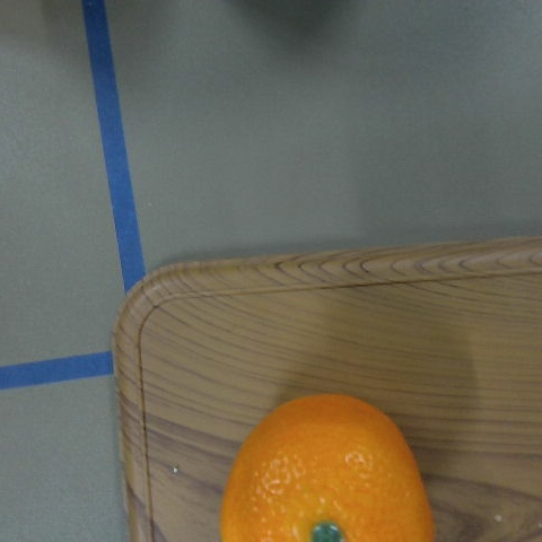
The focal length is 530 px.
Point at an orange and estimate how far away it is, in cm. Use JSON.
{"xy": [325, 469], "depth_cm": 16.6}
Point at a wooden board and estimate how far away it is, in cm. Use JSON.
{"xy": [512, 355], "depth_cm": 20.8}
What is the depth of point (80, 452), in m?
0.23
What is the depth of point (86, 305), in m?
0.23
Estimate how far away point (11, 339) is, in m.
0.23
